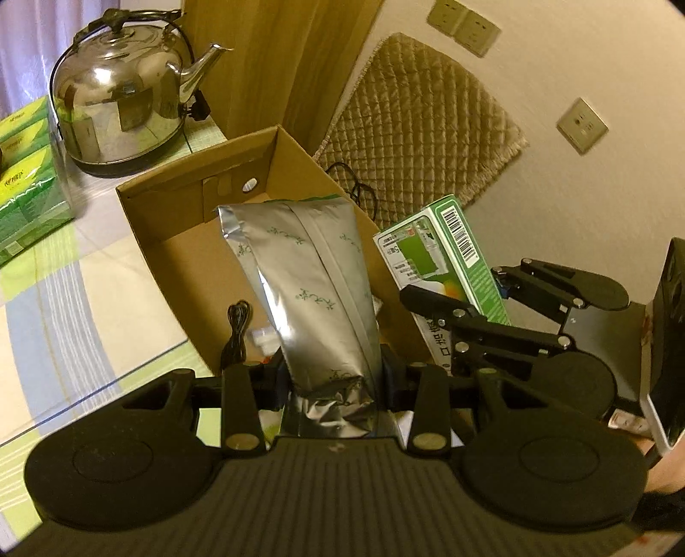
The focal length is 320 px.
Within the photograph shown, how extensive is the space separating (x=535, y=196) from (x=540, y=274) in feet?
1.816

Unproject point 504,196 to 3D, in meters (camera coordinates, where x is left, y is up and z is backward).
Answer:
(-0.392, 0.184, -0.655)

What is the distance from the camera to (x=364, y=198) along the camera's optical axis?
879 mm

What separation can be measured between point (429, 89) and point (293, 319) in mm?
720

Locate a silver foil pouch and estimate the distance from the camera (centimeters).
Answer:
[308,278], 11.5 centimeters

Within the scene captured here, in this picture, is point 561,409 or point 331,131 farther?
point 331,131

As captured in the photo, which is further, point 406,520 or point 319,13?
point 319,13

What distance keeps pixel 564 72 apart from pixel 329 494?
0.723 m

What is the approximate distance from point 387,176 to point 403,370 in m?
0.796

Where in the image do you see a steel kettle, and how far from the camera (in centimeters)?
(120, 94), 28.8 centimeters

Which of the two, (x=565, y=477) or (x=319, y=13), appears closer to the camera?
(x=565, y=477)

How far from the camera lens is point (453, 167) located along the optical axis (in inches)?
27.09

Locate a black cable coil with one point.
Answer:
(235, 334)

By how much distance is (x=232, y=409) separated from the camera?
0.072 metres

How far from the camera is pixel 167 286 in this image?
34.6 cm

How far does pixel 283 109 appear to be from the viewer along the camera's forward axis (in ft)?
2.422

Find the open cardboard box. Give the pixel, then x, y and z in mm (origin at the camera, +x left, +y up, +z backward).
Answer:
[171,201], at (189, 85, -325)

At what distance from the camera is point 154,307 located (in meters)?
0.331

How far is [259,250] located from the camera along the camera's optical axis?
0.373 feet

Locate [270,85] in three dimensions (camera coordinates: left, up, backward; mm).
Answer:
(157, 450, -648)

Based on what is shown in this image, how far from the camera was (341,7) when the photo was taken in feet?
1.777
